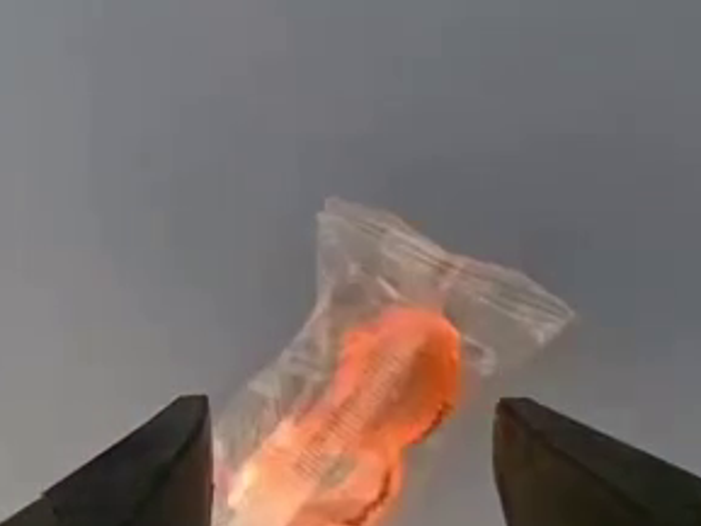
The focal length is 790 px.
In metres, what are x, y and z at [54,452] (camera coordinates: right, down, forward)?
(-0.051, 0.033, 0.131)

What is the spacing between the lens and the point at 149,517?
70 mm

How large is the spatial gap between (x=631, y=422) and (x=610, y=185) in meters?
0.04

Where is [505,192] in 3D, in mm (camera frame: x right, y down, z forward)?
(21, -9, 110)

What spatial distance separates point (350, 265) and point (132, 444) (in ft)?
0.14

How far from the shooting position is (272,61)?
10.7cm

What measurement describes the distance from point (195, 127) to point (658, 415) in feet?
0.26

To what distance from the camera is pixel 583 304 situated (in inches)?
4.47

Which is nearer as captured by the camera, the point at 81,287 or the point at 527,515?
the point at 527,515

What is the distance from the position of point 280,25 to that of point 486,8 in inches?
1.05

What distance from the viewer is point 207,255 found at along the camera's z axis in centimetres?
11.7

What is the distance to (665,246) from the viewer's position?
11.0 cm

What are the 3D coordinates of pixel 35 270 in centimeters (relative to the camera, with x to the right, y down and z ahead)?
(-5.0, 0.1, 12.0)

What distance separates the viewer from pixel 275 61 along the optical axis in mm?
107

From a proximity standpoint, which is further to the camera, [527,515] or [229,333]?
[229,333]

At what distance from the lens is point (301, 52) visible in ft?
0.35

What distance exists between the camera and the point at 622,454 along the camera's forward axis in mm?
84

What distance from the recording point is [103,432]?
0.422ft

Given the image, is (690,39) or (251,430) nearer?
(690,39)

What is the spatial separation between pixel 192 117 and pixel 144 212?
1.6 centimetres
